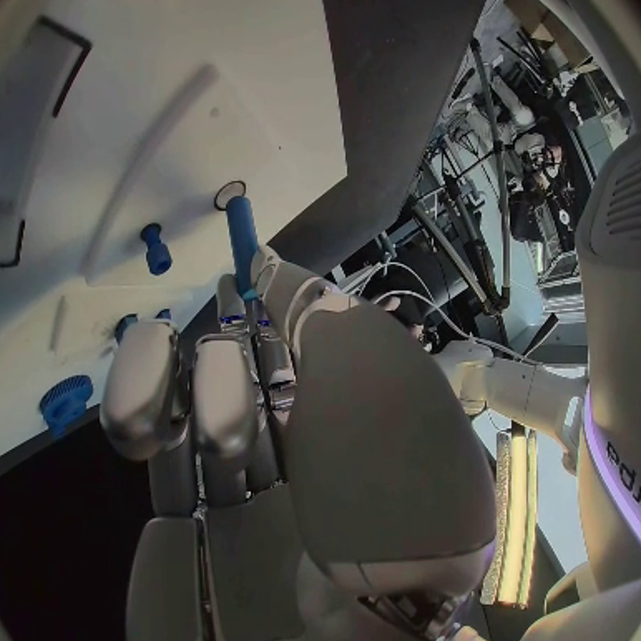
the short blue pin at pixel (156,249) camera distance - 9.6 centimetres.
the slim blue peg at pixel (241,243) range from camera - 12.0 centimetres.
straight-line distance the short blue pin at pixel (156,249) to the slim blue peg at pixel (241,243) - 4.7 centimetres.
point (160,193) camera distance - 8.8 centimetres.
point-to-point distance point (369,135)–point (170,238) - 17.7 centimetres.
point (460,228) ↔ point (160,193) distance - 78.9 centimetres.
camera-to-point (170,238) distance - 11.8 centimetres.
